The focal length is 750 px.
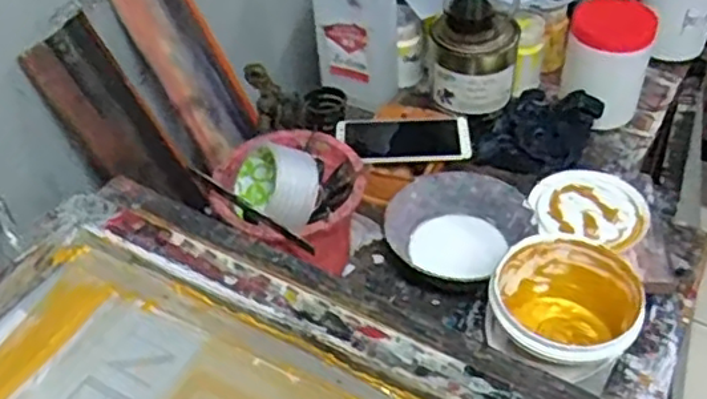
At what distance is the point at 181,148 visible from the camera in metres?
0.87

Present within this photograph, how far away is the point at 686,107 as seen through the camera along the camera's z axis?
54.37 inches

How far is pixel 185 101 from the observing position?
0.85 metres

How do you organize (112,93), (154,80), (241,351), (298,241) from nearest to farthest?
1. (241,351)
2. (298,241)
3. (112,93)
4. (154,80)

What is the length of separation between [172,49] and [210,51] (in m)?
0.06

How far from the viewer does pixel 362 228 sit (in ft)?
2.91

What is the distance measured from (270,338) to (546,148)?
0.49 meters

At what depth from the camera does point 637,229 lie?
815mm

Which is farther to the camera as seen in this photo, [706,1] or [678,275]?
[706,1]

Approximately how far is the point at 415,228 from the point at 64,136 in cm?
39.3

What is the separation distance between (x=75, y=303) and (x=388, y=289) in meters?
0.34

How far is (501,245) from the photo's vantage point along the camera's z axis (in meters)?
0.82

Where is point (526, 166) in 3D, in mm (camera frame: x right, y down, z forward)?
(214, -40, 928)

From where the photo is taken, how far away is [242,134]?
903 mm

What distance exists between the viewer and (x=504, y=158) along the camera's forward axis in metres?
0.92

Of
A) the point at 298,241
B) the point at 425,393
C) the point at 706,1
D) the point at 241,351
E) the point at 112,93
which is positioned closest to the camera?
the point at 425,393

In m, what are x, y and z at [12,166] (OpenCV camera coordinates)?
(-0.348, -0.033, 0.768)

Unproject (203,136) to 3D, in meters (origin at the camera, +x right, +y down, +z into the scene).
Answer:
(-0.172, -0.073, 0.866)

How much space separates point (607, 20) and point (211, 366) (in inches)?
25.51

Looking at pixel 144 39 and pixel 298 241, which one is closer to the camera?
pixel 298 241

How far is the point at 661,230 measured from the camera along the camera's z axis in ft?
2.69

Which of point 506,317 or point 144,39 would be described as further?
point 144,39

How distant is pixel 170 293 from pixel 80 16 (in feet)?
1.06
